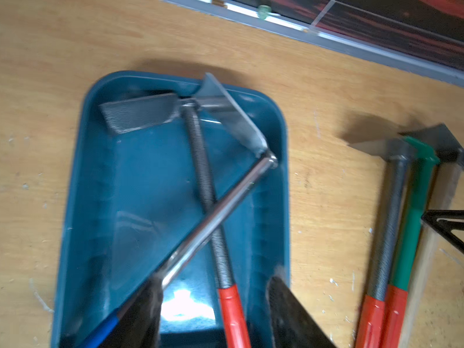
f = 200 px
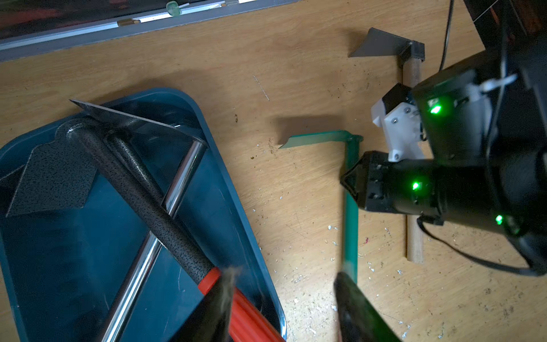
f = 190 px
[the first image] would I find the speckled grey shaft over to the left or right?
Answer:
right
